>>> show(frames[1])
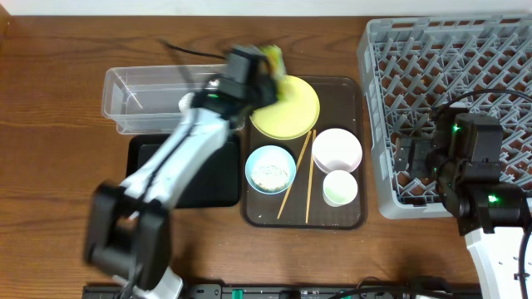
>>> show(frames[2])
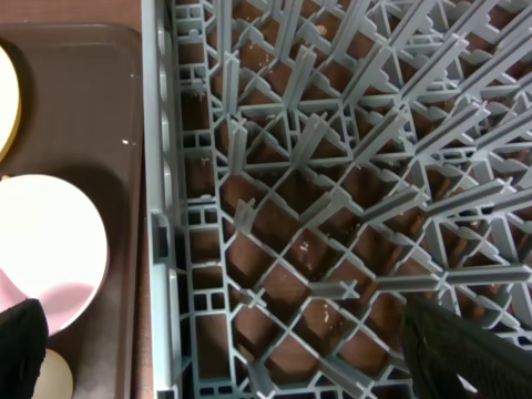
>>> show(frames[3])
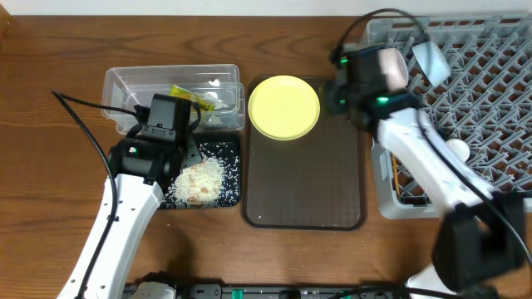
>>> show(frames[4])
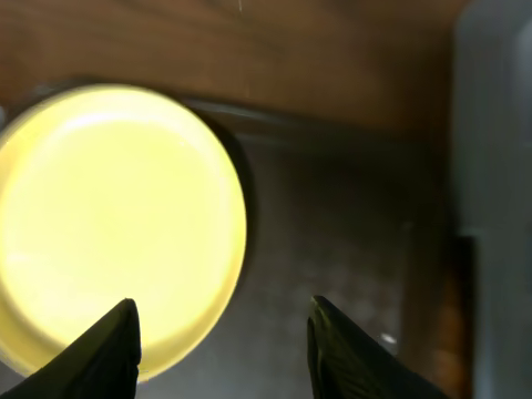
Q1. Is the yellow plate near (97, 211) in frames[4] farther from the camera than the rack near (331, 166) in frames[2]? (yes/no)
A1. No

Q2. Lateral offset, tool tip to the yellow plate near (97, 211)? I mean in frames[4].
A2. Left: 3.2 inches

